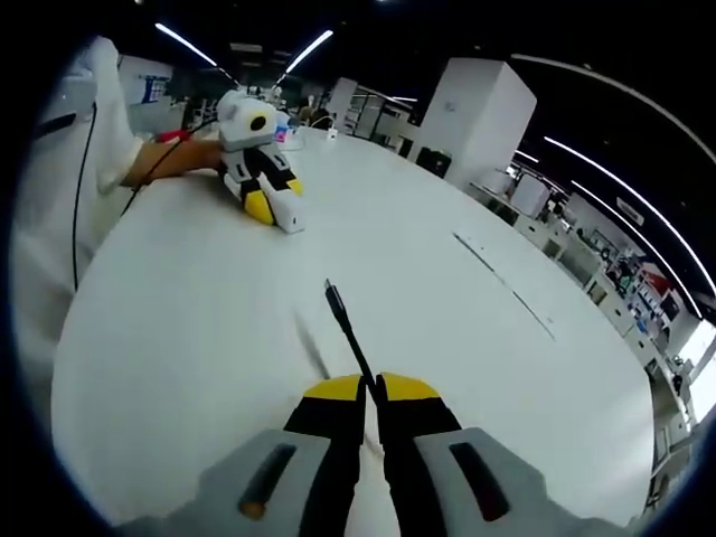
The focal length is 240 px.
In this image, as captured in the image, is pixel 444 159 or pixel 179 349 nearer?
pixel 179 349

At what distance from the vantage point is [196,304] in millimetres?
143

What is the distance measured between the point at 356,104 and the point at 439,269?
6.52m

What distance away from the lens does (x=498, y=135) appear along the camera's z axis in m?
2.42

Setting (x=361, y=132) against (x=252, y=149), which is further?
(x=361, y=132)

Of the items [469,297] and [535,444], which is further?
[469,297]

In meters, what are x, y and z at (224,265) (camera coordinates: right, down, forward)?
(-0.132, -0.006, 0.186)

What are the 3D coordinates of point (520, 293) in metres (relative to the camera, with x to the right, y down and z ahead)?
(0.260, 0.037, 0.351)

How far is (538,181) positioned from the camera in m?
1.83

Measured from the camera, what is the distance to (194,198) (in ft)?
0.84

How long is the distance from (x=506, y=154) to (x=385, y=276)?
3480 millimetres

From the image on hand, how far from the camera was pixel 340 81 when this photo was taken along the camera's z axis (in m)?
4.60

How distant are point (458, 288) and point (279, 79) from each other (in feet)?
22.18

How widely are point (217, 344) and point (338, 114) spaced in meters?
6.60

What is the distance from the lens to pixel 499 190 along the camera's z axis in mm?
2318

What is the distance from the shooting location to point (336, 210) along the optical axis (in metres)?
0.36

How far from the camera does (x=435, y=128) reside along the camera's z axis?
2.79m
